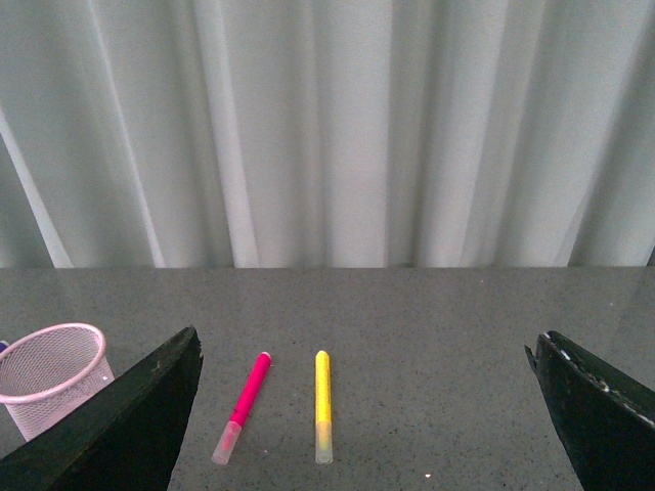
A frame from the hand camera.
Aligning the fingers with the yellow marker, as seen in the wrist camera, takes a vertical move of 10.4 in down.
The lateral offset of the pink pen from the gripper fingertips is 3.6 in left.
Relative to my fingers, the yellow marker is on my left.
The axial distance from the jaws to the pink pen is 7.7 in.
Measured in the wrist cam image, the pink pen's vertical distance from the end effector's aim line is 10.5 in down.
